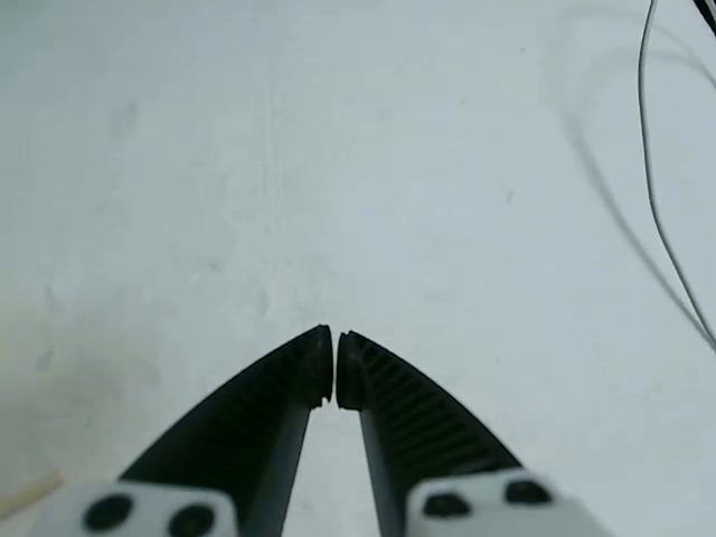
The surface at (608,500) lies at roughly 266 mm from the camera.
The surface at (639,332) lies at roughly 300 mm from the camera.
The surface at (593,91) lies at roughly 358 mm from the camera.
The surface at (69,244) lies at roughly 275 mm from the camera.
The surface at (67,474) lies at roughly 238 mm from the camera.
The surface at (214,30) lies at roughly 333 mm from the camera.
